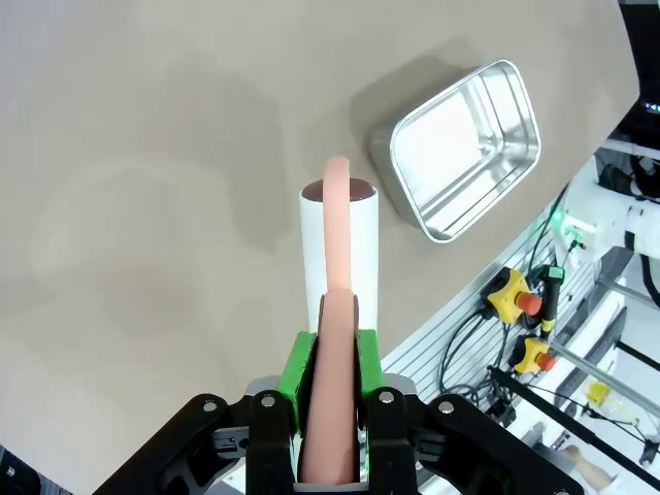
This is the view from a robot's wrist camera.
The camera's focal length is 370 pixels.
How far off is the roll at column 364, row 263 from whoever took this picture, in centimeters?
19.5cm from the camera.
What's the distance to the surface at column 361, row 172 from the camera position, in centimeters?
It's 34.0cm away.
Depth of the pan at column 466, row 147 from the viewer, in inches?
The pan at column 466, row 147 sits about 15.0in away.
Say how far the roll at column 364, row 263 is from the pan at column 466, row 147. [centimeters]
Close to 25.8cm.
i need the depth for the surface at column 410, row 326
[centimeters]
About 42.3cm from the camera.
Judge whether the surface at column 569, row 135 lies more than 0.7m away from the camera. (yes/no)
No
